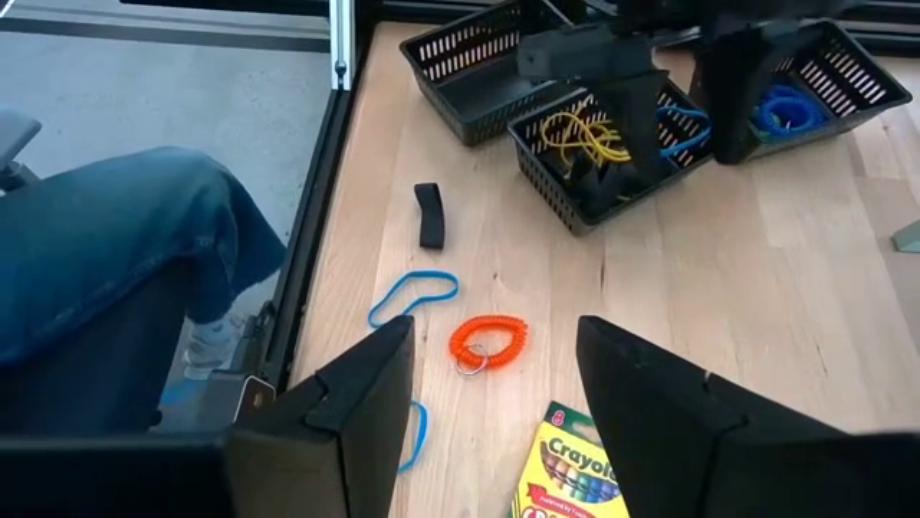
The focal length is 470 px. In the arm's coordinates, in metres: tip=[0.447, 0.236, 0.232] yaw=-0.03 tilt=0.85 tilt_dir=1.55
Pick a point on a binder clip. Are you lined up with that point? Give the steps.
Binder clip: at (429, 213)
Where the gripper would land if it went straight down: (479, 446)
Offset right in the picture ~ -0.038 m
Offset up in the picture ~ 0.181 m
Picture right, in the arm's axes = (cos(yaw), sin(yaw)) = (cos(-0.03), sin(-0.03)) = (1.000, -0.030)
Picture up, in the arm's axes = (-sin(yaw), cos(yaw)) = (0.030, 1.000)
Move = offset right * picture right + offset up * picture up = -0.038 * (1.000, -0.030) + 0.181 * (0.030, 1.000) = (-0.033, 0.182) m
Target = tip + move = (0.447, 0.236) + (-0.033, 0.182) = (0.414, 0.418) m
Distance to move = sqrt((-0.033)**2 + 0.182**2) = 0.185 m
Lined up (within 0.02 m)? 0.185 >= 0.02, so no
